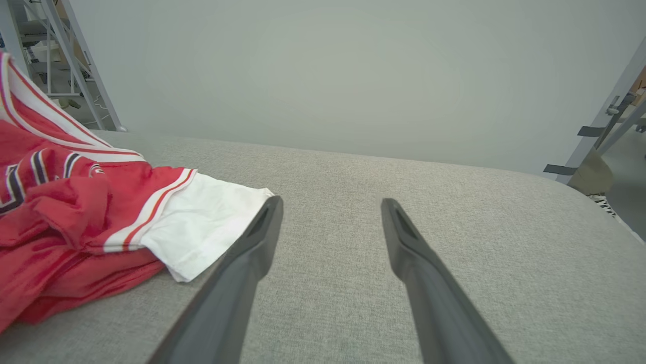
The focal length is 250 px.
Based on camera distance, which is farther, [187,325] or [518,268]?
[518,268]

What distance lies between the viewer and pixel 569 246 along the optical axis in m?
0.243

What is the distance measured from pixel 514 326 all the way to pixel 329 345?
0.445 feet

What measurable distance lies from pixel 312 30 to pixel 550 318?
1.754ft

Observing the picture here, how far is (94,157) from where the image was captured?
0.249 meters

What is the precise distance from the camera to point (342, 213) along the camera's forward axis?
26.3cm

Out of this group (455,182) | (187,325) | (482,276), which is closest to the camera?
(187,325)

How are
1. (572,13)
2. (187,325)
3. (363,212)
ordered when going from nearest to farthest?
(187,325), (363,212), (572,13)

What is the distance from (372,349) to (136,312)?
0.542 feet

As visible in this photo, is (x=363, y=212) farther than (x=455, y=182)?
No

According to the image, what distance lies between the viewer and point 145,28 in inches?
21.59

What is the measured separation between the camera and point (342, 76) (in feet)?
1.692

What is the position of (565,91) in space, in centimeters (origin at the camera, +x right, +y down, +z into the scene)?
(45.6, -16.8, 44.4)

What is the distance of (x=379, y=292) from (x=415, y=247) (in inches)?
5.07

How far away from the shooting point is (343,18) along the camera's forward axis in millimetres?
457

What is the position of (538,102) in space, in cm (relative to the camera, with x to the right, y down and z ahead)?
(41.9, -15.2, 46.5)

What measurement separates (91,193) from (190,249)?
7.9 centimetres

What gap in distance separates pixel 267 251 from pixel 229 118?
620 mm

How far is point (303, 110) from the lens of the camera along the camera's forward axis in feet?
1.891

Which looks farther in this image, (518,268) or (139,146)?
(139,146)

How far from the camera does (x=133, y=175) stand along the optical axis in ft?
0.854

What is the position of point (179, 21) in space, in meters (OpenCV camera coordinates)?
(-0.310, -0.347, 0.524)

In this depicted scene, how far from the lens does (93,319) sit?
16.5cm
